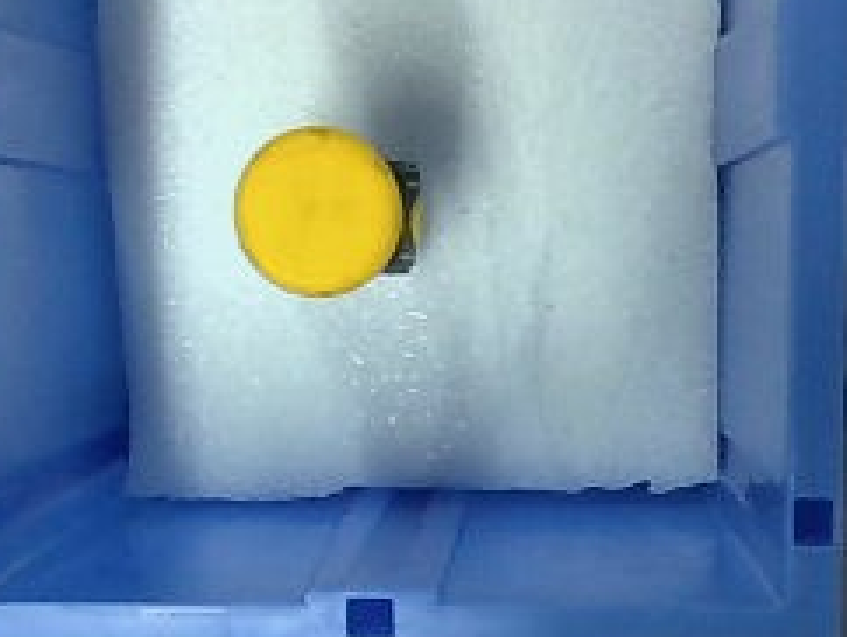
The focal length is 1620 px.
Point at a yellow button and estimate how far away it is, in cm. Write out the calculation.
Pixel: (316, 194)
Endpoints: (236, 211), (404, 211)
Size in pixels = 404 - 236 = 168 px
Real size ≈ 3.8 cm
Depth = focal length × real size / size in pixels = 1620 × 3.8 / 168 = 36.6 cm
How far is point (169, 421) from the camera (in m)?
0.46
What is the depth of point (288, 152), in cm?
36.8
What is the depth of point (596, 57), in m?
0.44
